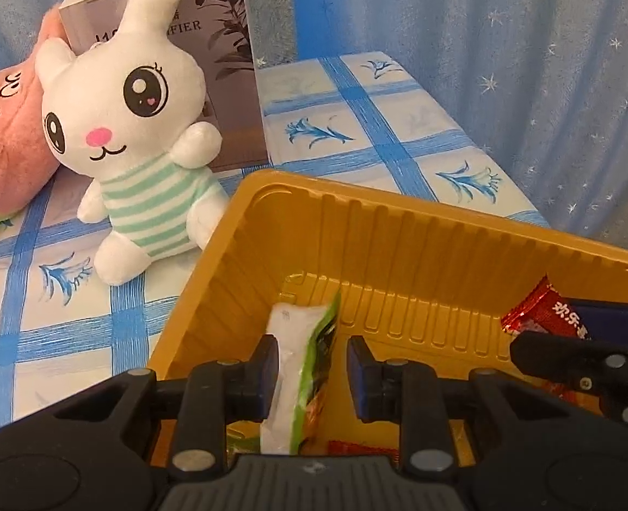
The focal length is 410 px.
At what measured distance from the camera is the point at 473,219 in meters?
0.216

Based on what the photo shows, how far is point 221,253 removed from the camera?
211mm

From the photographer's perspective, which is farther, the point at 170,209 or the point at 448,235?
the point at 170,209

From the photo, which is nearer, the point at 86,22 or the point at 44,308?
the point at 86,22

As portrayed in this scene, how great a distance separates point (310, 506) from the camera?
2.02 inches

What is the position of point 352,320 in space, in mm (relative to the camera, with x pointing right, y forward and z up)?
(24, 255, -41)

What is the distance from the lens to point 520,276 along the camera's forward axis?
0.225m

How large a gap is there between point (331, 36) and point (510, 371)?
44.9 cm

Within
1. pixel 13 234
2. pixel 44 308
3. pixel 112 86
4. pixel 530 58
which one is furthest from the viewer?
pixel 530 58

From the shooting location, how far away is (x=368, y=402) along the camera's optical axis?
0.099m

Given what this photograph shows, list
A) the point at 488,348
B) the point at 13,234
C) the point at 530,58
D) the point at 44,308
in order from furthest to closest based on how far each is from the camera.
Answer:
the point at 530,58 → the point at 13,234 → the point at 44,308 → the point at 488,348

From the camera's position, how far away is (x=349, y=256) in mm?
255

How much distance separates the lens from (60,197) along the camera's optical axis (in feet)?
1.134

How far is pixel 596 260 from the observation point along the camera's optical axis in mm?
200

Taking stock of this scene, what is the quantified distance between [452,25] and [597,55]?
0.880ft

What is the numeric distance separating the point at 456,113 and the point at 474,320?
40.9 cm

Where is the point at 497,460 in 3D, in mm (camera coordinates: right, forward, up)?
(31, 57, -35)

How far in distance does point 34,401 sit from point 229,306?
0.170 m

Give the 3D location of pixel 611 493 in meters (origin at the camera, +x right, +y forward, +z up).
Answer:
(0.047, 0.043, -0.038)

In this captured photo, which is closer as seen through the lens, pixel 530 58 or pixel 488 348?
pixel 488 348

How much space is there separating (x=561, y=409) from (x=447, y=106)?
546 mm

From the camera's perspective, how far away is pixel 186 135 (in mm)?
234

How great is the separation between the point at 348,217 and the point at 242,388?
0.155 meters
